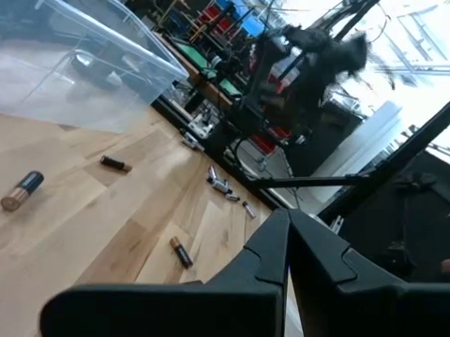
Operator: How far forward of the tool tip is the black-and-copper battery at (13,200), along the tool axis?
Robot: 139 mm
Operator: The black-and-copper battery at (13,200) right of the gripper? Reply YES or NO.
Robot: NO
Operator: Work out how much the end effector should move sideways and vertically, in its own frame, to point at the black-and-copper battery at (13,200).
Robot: left by 227 mm, then down by 58 mm
